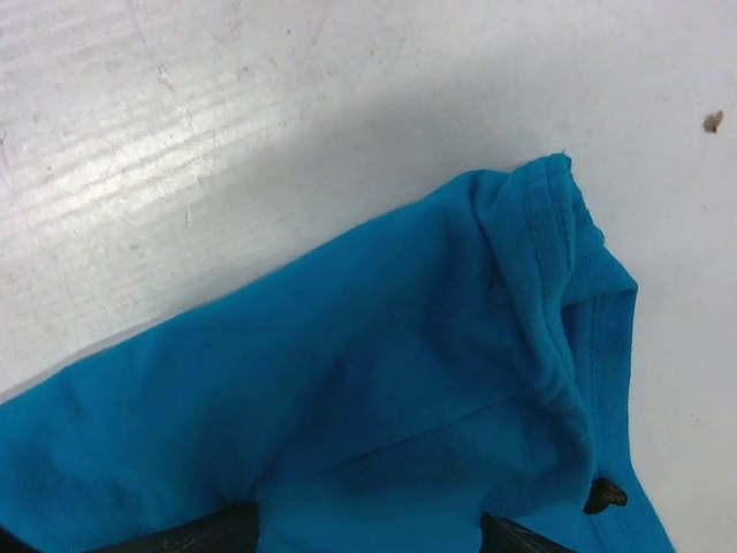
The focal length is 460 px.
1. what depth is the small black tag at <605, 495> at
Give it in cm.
14.8
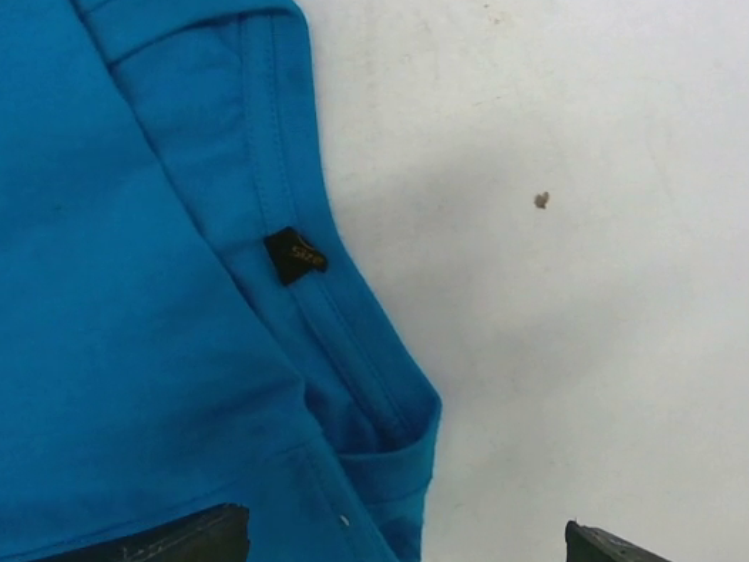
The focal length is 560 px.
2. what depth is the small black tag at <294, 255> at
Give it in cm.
17.1
